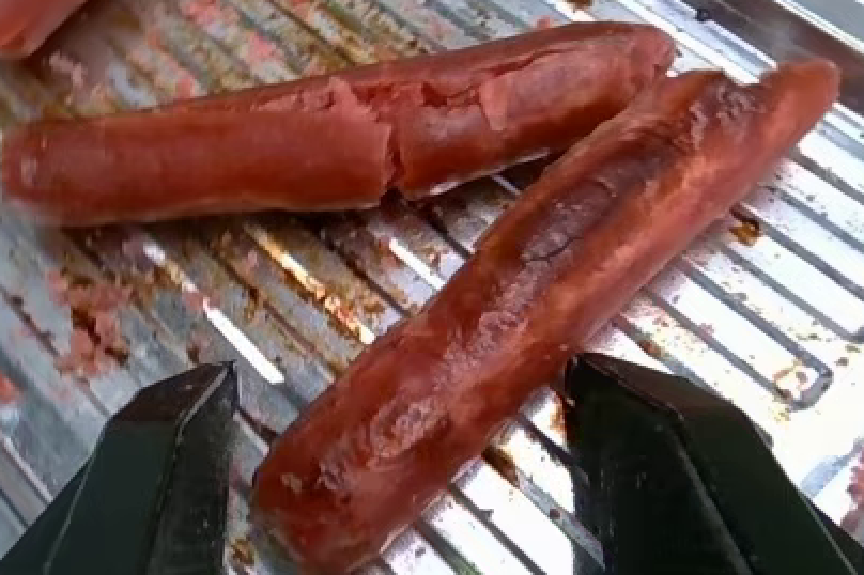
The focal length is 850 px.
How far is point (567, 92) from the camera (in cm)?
11.0
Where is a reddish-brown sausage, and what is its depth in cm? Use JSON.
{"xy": [358, 469], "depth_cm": 9.0}
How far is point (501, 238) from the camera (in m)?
0.101
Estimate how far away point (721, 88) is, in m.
0.106
